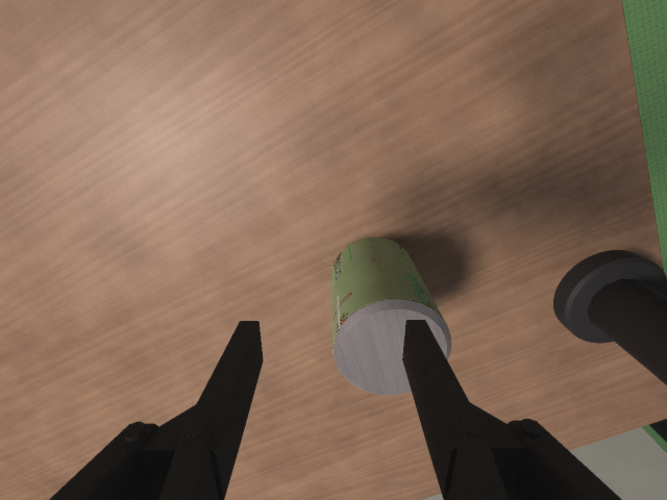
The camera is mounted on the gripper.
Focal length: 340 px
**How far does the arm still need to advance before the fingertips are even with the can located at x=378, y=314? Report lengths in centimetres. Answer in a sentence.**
For the fingertips to be even with the can located at x=378, y=314, the arm must advance 5.5 cm.

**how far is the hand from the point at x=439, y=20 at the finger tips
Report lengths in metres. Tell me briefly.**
The point at x=439, y=20 sits 0.230 m from the gripper's fingertips.

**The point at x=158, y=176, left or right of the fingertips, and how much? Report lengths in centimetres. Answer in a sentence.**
The lateral move that lines the hand up with the point at x=158, y=176 is 13.9 cm to the left.

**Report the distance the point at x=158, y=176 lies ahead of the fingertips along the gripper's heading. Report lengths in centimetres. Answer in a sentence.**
Depth-wise, along the approach, the point at x=158, y=176 lies in front of the fingers by 16.3 cm.

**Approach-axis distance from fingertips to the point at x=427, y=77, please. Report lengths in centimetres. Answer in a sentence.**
The axial distance from the jaws to the point at x=427, y=77 is 16.4 cm.

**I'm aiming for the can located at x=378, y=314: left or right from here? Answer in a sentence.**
To reach the can located at x=378, y=314, the hand has to go right.

